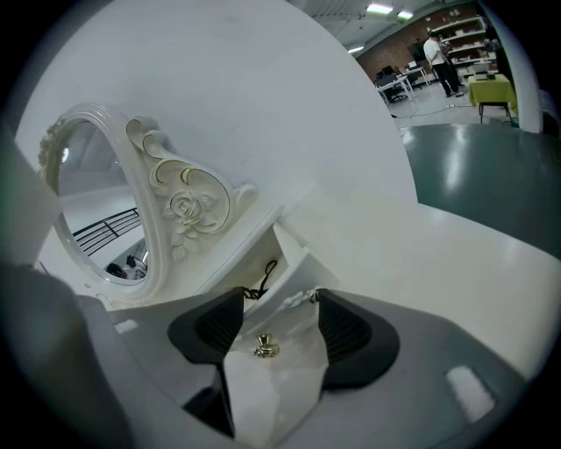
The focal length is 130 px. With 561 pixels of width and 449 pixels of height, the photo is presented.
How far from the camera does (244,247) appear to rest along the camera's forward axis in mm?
155

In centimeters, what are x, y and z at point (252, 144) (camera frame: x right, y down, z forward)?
(-5.8, -16.8, 25.3)

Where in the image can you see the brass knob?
[263,345]

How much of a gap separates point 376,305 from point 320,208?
269mm

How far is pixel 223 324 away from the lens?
6.5cm

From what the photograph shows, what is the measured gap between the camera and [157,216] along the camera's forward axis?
21.8 cm

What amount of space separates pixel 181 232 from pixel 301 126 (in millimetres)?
358

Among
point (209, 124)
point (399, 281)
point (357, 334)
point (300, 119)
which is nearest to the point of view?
point (357, 334)

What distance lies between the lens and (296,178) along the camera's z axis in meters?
0.29

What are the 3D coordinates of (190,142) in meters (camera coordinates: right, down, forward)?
(-0.191, -0.173, 0.224)

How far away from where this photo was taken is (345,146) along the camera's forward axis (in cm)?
30.3

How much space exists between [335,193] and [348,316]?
308 mm

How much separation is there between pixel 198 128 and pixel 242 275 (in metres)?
0.30

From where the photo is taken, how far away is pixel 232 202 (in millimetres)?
258

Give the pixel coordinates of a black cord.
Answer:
(263, 279)

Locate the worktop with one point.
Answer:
[456,253]

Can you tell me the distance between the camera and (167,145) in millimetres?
213

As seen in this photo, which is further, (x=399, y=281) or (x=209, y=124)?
(x=209, y=124)

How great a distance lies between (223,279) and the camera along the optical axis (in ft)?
0.57

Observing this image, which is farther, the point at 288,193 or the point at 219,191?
the point at 288,193
